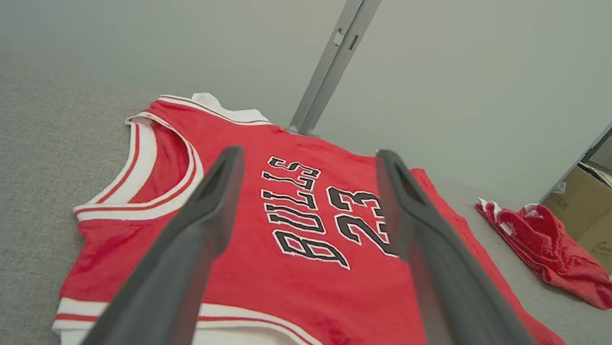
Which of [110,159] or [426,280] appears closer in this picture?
[426,280]

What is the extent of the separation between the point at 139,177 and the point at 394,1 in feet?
2.118

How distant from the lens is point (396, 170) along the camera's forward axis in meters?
0.093

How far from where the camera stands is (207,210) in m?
0.079

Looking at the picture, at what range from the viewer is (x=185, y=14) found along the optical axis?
598mm

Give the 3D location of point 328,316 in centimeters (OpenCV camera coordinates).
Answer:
(1.6, 9.9, 23.8)

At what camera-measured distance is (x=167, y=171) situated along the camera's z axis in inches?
11.19

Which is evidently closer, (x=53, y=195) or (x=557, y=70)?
(x=53, y=195)

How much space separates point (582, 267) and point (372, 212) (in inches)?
12.74

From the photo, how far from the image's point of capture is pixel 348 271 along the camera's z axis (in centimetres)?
28.5

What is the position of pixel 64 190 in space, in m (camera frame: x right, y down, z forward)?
(-0.173, 0.013, 0.230)

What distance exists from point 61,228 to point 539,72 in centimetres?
107.1

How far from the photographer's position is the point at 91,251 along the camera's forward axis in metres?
0.190

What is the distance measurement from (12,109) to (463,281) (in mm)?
360

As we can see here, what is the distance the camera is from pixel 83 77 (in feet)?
1.185

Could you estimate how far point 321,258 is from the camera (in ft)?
0.935

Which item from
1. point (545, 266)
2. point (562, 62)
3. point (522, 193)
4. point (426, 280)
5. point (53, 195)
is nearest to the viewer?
point (426, 280)

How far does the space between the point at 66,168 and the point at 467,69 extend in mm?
862

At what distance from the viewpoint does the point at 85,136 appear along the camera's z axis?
28.1cm

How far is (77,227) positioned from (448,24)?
80.3cm

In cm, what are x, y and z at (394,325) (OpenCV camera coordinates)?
(6.7, 11.6, 26.2)

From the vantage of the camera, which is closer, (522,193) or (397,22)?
(397,22)

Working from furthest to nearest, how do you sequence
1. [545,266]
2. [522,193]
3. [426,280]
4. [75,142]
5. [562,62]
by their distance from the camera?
1. [522,193]
2. [562,62]
3. [545,266]
4. [75,142]
5. [426,280]
